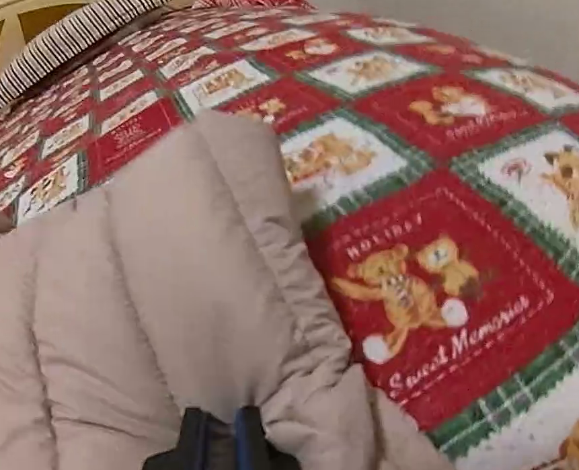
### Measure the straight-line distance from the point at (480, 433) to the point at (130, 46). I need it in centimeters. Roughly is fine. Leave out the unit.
104

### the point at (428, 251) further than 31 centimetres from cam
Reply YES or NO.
NO

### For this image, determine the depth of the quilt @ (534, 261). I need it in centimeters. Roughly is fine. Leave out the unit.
13

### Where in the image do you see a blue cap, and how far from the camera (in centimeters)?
not in this picture

